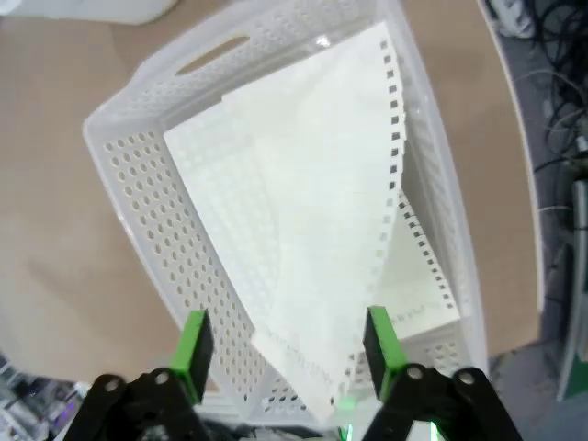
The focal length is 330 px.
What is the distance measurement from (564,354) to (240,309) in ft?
4.797

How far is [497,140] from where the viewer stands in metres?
0.204

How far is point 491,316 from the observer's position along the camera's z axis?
255 mm

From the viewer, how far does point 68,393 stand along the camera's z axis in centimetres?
216.9

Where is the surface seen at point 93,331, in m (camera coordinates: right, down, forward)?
(-0.298, 0.152, 0.413)

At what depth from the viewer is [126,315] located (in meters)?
0.373

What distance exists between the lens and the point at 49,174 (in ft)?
1.063

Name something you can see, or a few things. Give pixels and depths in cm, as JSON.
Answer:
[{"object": "white lattice basket", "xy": [147, 203], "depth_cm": 23.6}]

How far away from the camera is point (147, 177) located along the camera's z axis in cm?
24.1

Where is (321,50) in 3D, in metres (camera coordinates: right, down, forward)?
(0.018, -0.121, 0.204)

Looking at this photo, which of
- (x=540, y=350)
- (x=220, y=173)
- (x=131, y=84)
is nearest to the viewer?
(x=131, y=84)

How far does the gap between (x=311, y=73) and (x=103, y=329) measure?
0.422 metres

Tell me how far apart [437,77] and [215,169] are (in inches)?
7.23

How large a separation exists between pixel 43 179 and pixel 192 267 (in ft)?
0.840

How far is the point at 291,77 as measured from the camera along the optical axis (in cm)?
21.9

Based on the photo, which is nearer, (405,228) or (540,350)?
(405,228)

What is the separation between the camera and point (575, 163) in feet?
2.896

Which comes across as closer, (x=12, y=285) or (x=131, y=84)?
(x=131, y=84)
